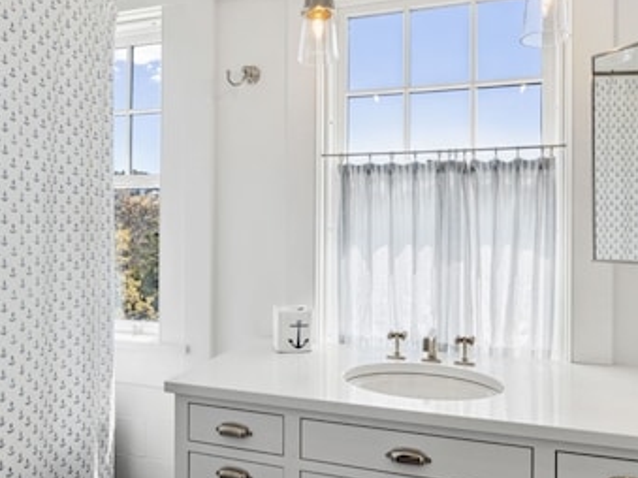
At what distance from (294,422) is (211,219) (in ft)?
3.41

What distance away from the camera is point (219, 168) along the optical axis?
219cm

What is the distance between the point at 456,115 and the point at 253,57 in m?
0.85

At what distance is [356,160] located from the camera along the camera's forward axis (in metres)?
2.04

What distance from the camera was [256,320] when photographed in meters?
2.14

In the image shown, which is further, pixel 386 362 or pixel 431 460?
pixel 386 362

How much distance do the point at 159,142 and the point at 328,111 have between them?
0.81 metres

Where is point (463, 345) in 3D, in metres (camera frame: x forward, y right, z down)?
(1.74, 0.47, 0.35)

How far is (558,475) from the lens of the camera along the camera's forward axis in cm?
120

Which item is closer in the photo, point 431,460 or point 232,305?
point 431,460

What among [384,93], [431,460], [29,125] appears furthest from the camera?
[384,93]

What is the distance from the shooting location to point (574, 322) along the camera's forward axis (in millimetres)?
1777

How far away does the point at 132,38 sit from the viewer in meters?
2.40

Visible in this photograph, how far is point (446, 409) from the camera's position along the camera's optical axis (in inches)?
50.8

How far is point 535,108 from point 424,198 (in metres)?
0.49

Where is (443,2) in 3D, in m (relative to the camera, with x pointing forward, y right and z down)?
(1.97, 0.46, -0.87)

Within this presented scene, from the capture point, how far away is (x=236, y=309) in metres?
2.17

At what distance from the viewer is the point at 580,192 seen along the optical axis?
1782 millimetres

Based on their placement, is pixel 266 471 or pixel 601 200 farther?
pixel 601 200

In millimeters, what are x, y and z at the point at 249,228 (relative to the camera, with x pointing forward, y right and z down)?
(2152, -290, -43)

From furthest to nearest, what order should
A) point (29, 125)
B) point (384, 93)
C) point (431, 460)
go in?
point (384, 93) → point (29, 125) → point (431, 460)

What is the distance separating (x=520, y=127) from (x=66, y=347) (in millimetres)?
1761

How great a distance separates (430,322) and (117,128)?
164cm
